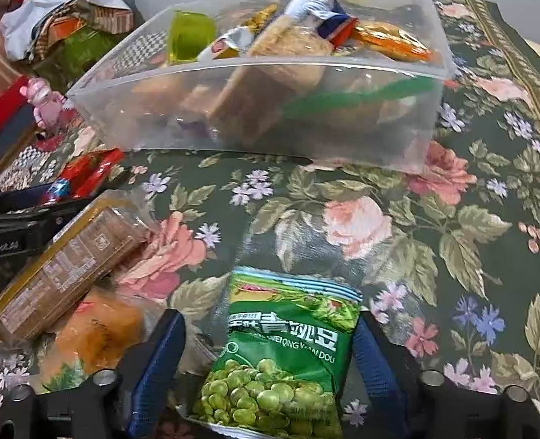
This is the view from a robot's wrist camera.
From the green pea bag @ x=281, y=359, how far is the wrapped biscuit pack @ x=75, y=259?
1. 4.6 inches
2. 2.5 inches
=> 1
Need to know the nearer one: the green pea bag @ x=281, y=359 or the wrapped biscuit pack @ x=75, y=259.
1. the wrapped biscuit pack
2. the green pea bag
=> 2
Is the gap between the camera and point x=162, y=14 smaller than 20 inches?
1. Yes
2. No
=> 1
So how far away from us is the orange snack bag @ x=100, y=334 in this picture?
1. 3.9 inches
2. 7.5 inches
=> 1
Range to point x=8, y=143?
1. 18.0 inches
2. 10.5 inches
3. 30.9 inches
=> 3
